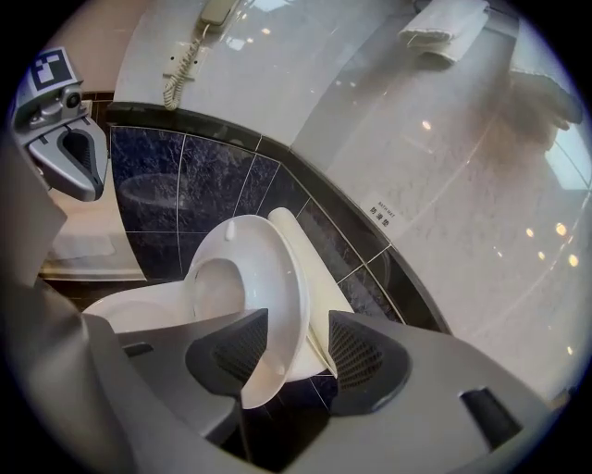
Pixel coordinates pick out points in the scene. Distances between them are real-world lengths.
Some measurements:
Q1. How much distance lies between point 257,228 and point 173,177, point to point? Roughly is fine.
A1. 42 centimetres.

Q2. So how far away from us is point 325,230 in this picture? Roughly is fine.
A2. 35 centimetres.

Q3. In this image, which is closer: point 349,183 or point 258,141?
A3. Point 349,183.

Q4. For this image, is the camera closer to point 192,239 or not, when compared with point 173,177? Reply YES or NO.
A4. NO.

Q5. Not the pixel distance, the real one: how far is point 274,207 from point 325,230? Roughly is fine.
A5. 26 centimetres.

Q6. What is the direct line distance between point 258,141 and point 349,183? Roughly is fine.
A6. 32 centimetres.

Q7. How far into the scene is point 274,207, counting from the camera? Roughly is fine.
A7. 53 centimetres.

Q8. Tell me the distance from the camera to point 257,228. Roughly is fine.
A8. 18 centimetres.

